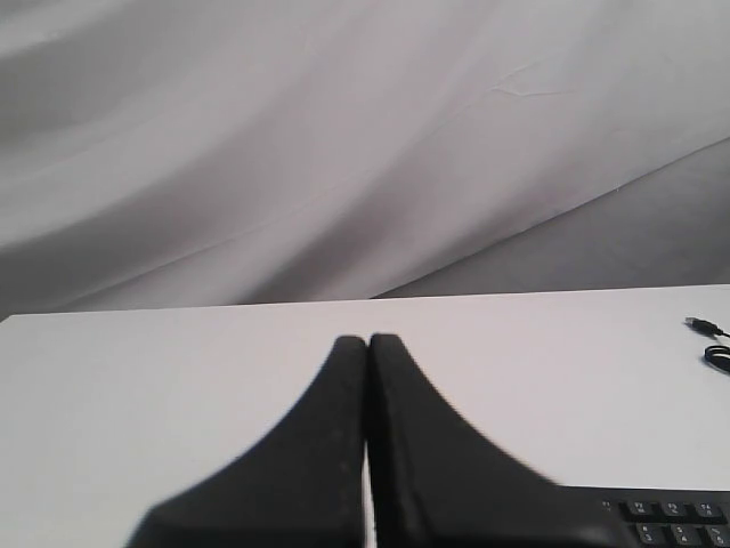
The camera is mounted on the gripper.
Before approaching the keyboard at (673, 516), the arm must first move 14.1 centimeters right and 13.5 centimeters down.
The image puts the keyboard at (673, 516) at a depth of 26.1 centimeters.
